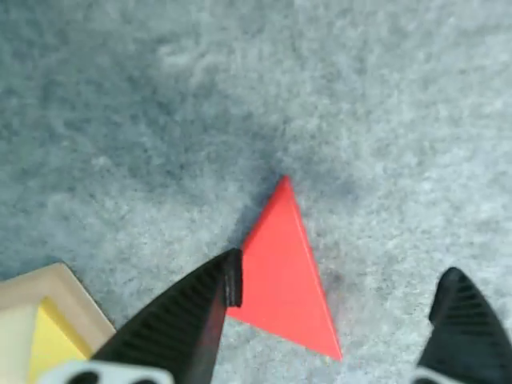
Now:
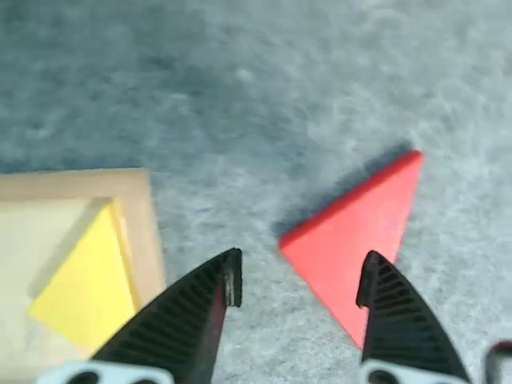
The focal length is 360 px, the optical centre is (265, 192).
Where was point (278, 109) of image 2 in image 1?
[150, 177]
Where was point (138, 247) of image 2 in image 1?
[84, 329]
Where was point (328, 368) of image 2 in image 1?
[305, 378]
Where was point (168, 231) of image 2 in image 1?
[108, 305]
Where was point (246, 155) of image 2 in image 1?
[142, 225]
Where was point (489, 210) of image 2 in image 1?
[395, 206]
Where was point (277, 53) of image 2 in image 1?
[124, 130]
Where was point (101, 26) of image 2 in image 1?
out of view
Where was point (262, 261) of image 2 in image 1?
hidden
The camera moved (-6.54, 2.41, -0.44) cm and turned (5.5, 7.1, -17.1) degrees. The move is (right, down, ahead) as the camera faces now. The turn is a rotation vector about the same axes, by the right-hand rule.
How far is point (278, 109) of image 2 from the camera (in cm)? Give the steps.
Match in image 1: (150, 177)
Lens distortion: small
With the camera's turn undone = (150, 177) rotated by (-5.5, -7.1, 17.1) degrees = (105, 170)
Disparity in x = 105 − 278 = -173 px
Pixels from centre = 105 − 265 = -160 px
Depth = (focal length × move right − pixels from centre × move ahead) ÷ disparity = (360 × (-6.54) − (-160) × (-0.44)) ÷ (-173) = (-2354.4 − 70.4) ÷ (-173) = -2424.8 ÷ (-173) = 14.0 cm
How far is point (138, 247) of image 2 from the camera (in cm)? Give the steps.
Match in image 1: (84, 329)
Lens distortion: small
With the camera's turn undone = (84, 329) rotated by (-5.5, -7.1, 17.1) degrees = (-27, 308)
Disparity in x = -27 − 138 = -165 px
Pixels from centre = -27 − 265 = -292 px
Depth = (focal length × move right − pixels from centre × move ahead) ÷ disparity = (360 × (-6.54) − (-292) × (-0.44)) ÷ (-165) = (-2354.4 − 128.48) ÷ (-165) = -2482.88 ÷ (-165) = 15.0 cm
